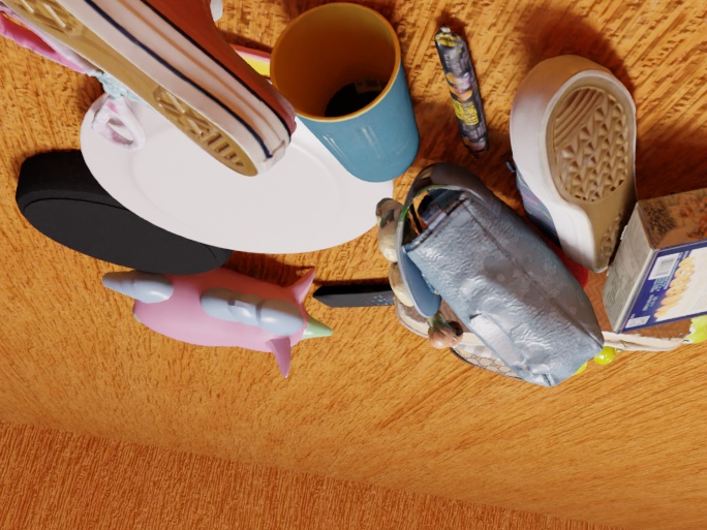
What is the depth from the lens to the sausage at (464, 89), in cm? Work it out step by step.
Opposite edges: (446, 25), (481, 151)
True span across the view ≈ 8.7 cm
Span in pixels = √((481 - 446)² + (151 - 25)²) = 131 px
Focal length ≈ 950 px
Depth = focal length × true span / span in pixels = 950 × 8.7 / 131 = 63.1 cm
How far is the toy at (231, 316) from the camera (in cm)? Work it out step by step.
Opposite edges: (102, 278), (313, 281)
True span across the view ≈ 22.9 cm
Span in pixels = √((313 - 102)² + (281 - 278)²) = 211 px
Depth = focal length × true span / span in pixels = 950 × 22.9 / 211 = 103.1 cm
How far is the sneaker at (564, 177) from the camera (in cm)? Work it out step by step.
Opposite edges: (578, 55), (578, 262)
True span across the view ≈ 14.2 cm
Span in pixels = 262 - 55 = 207 px
Depth = focal length × true span / span in pixels = 950 × 14.2 / 207 = 65.2 cm
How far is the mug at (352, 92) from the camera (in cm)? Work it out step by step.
Opposite edges: (359, 4), (359, 179)
True span across the view ≈ 11.2 cm
Span in pixels = 179 - 4 = 175 px
Depth = focal length × true span / span in pixels = 950 × 11.2 / 175 = 60.8 cm
